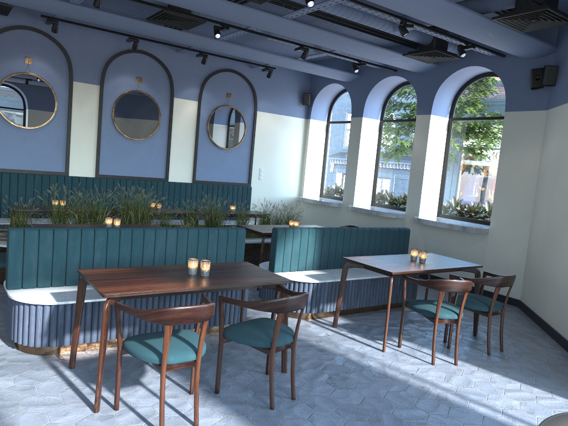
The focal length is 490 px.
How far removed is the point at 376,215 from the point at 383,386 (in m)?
5.38

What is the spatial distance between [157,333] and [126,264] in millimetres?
1434

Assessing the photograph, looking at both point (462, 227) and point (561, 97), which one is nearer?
point (561, 97)

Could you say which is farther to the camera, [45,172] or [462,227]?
[45,172]

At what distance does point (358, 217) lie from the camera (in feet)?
30.8

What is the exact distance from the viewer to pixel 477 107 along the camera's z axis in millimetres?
7909

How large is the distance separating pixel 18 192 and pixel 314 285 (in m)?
5.15

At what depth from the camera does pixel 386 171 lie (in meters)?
9.46

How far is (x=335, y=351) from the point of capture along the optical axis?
449cm

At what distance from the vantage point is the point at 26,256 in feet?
13.1

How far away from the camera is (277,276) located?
396 cm

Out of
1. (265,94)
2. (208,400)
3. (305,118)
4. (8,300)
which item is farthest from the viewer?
(305,118)

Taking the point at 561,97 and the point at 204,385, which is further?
the point at 561,97

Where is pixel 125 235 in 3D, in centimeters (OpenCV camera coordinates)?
(-144, 20, 445)

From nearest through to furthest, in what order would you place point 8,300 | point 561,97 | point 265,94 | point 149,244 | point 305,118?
point 8,300, point 149,244, point 561,97, point 265,94, point 305,118

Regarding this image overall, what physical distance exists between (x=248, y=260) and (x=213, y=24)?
408 cm

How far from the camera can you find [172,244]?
15.5 ft

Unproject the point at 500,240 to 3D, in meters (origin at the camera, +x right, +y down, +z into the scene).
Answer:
(3.08, 0.39, 7.02)

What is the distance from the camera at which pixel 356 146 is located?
9.45m

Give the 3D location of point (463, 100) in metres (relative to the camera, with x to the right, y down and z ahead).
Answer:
(2.96, -1.85, 8.12)

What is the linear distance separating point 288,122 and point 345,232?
499 cm

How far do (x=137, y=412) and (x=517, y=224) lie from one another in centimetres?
567

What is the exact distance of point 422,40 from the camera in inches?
277
